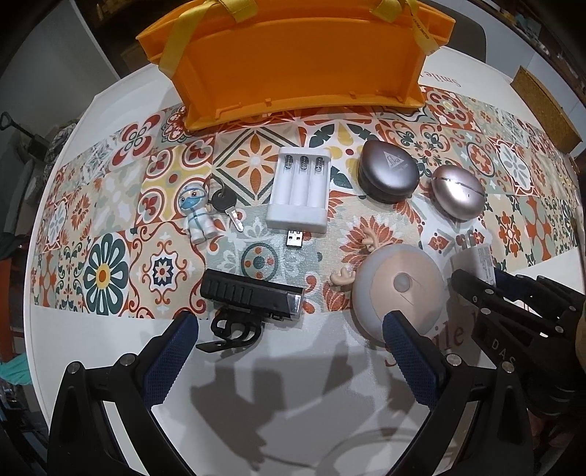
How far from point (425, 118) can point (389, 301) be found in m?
0.24

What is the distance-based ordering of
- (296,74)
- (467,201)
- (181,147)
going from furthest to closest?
(181,147)
(296,74)
(467,201)

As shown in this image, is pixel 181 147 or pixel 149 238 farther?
pixel 181 147

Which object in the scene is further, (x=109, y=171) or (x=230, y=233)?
(x=109, y=171)

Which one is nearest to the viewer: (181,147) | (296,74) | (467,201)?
(467,201)

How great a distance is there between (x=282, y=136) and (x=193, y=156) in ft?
0.32

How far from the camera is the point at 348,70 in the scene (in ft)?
0.56

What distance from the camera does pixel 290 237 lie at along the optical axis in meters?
0.18

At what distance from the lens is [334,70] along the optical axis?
0.562ft

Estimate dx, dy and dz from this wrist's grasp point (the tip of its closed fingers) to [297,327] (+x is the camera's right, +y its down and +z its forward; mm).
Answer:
(6, 23, 30)

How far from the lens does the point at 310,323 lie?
16.1cm

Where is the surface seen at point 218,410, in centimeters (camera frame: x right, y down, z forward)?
(-6.0, 13.3, 14.5)

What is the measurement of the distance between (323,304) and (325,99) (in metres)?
0.21

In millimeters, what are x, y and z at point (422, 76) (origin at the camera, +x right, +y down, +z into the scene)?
(220, -287, 243)

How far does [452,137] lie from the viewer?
202 millimetres

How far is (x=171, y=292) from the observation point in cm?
17.5

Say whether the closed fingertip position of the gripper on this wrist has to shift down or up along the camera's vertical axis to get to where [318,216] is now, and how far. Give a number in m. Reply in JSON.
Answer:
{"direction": "up", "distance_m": 0.059}

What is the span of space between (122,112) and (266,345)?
1.510ft

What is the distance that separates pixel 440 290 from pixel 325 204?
10.9 centimetres

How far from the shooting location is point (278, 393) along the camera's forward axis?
147mm

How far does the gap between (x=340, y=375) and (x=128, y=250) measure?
0.23 meters

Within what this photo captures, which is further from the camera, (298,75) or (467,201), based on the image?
(298,75)

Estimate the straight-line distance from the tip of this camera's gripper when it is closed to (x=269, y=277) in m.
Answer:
0.05

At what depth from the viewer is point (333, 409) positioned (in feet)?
0.46

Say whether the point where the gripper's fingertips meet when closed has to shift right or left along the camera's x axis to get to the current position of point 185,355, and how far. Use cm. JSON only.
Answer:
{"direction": "left", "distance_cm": 5.0}

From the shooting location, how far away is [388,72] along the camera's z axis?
167 millimetres

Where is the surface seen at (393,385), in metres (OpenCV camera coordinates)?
(0.081, 0.107, 0.141)
